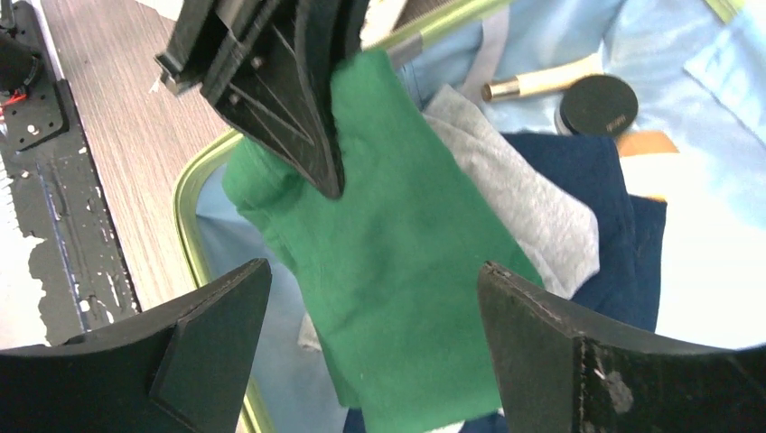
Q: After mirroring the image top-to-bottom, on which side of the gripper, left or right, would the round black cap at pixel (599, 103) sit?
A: right
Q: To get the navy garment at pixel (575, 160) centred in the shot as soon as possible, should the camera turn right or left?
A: right
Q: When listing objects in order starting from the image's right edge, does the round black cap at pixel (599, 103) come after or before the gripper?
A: before
